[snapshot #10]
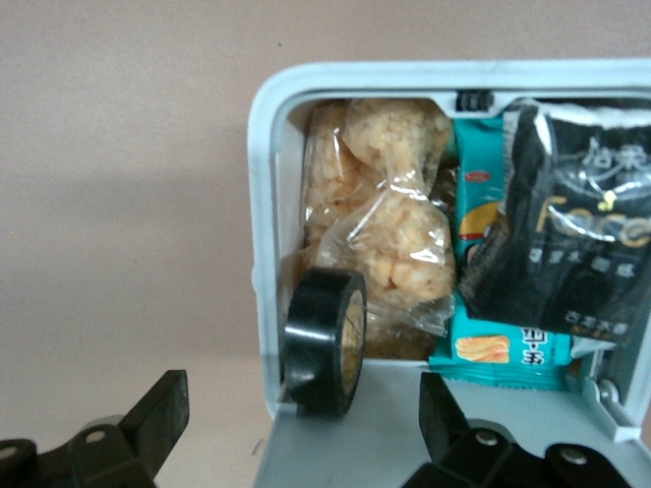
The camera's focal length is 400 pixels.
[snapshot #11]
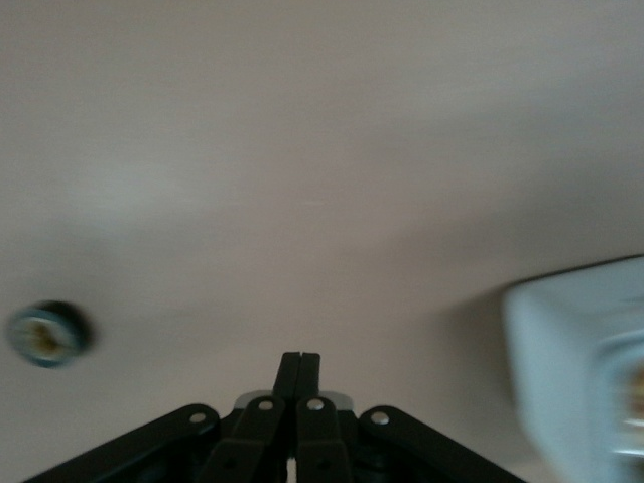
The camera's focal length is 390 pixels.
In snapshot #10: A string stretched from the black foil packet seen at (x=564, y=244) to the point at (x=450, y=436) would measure 0.065 metres.
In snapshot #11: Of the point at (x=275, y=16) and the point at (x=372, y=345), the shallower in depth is the point at (x=275, y=16).
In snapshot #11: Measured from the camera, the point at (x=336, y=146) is 0.295 metres away.
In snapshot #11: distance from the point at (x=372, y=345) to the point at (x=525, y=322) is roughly 0.119 metres
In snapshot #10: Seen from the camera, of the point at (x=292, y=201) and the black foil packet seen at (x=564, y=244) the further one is the point at (x=292, y=201).
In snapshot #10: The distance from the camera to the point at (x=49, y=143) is 0.269 metres.
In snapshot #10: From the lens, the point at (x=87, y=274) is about 0.294 metres away.
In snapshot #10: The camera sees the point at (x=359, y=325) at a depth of 0.167 metres.
